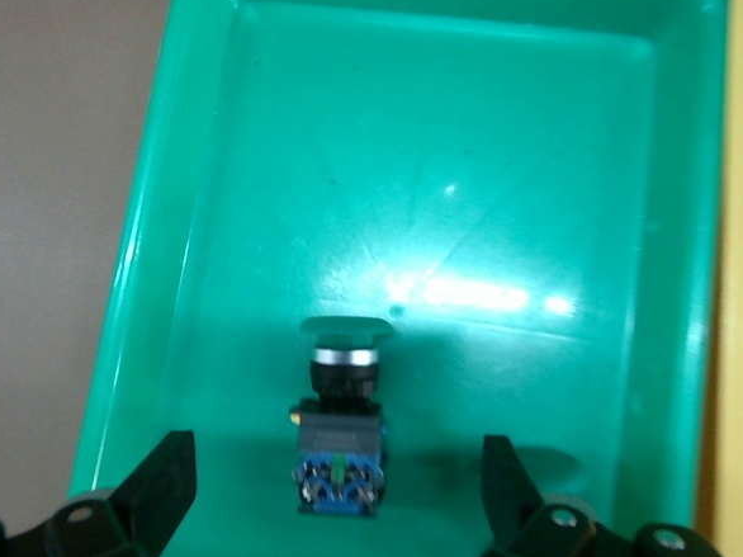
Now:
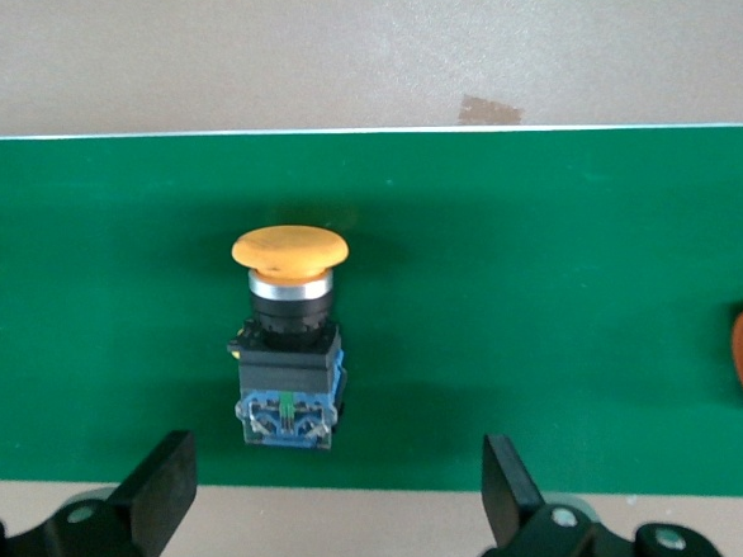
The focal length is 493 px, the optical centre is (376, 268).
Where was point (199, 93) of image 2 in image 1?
out of view
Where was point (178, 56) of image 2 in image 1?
out of view
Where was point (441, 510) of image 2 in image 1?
out of view
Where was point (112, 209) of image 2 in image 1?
out of view
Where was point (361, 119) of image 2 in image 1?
out of view
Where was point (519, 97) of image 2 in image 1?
out of view
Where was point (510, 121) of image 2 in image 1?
out of view
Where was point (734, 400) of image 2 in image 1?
out of view
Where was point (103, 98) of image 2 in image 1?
out of view
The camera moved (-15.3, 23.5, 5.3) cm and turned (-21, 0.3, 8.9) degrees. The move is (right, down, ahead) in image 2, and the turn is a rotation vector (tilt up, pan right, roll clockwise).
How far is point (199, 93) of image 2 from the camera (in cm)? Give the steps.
Same point in image 1: out of view, so can't triangulate
Estimated depth ≈ 23.9 cm
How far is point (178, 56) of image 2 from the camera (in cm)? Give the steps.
Same point in image 1: out of view, so can't triangulate
Estimated depth ≈ 23.6 cm
